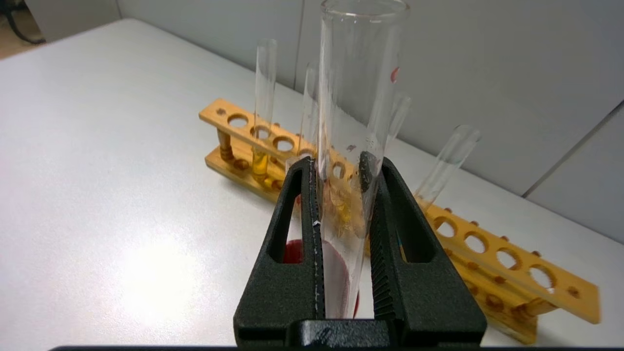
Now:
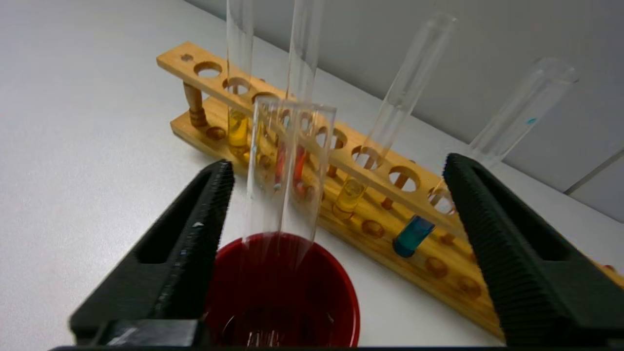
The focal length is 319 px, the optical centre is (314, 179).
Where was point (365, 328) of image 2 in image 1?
[363, 307]
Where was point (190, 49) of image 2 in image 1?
[223, 104]
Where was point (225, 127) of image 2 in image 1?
[249, 160]
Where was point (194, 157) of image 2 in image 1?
[225, 184]
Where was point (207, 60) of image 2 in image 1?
[236, 113]
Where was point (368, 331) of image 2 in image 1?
[365, 310]
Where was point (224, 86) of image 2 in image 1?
[251, 132]
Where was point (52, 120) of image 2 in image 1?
[113, 160]
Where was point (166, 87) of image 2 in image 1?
[195, 126]
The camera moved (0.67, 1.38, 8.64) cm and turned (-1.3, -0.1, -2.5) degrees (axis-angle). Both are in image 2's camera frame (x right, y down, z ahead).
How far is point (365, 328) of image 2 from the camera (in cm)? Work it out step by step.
In image 1: (363, 307)
Lens distortion: small
Corrected for the turn = (363, 307) rotated by (1.3, 0.1, 2.5) degrees = (358, 301)
Disparity in y = 301 − 328 = -27 px
Pixels from centre = 301 − 179 = 122 px
Depth = (focal length × move down − pixels from centre × move ahead) ÷ disparity = (319 × 1.38 − 122 × 8.64) ÷ (-27) = (440.22 − 1054.08) ÷ (-27) = -613.86 ÷ (-27) = 22.7 cm
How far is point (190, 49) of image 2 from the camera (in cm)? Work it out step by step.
In image 1: (223, 104)
Lens distortion: small
Corrected for the turn = (223, 104) rotated by (1.3, 0.1, 2.5) degrees = (227, 92)
Disparity in y = 92 − 49 = 43 px
Pixels from centre = 92 − 179 = -87 px
Depth = (focal length × move down − pixels from centre × move ahead) ÷ disparity = (319 × 1.38 − (-87) × 8.64) ÷ 43 = (440.22 − (-751.68)) ÷ 43 = 1191.9 ÷ 43 = 27.7 cm
